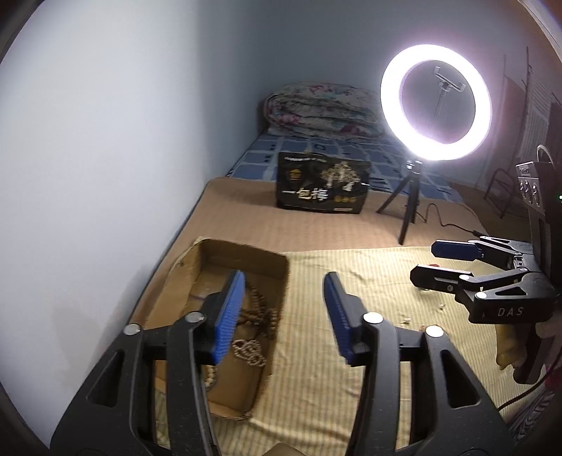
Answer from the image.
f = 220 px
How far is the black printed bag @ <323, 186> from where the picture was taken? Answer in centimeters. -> Approx. 52.5 centimeters.
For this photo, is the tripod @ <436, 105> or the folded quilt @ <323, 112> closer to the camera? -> The tripod.
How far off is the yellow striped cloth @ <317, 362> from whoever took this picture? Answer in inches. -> Approx. 10.3 inches.
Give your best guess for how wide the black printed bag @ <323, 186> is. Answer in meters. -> Approx. 0.146 meters.
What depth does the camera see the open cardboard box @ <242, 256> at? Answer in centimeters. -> Approx. 36.6 centimeters.
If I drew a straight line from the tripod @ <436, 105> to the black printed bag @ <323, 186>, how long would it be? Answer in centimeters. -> Approx. 33.8 centimeters.
